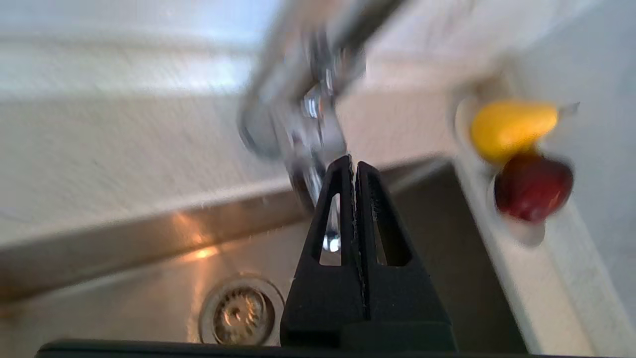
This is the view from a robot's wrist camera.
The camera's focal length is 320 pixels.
nearest pick (the spot at (300, 115), the spot at (295, 224)): spot at (300, 115)
Distance (the spot at (243, 266), the spot at (628, 34)) (cm): 53.6
depth reading for the spot at (593, 121) (cm): 39.5
shallower of the spot at (628, 34) and the spot at (184, 206): spot at (184, 206)
the spot at (243, 266) depth (cm): 44.3
range to the spot at (544, 170) (cm): 36.7
distance the spot at (593, 121) to the spot at (295, 224) (cm): 41.4
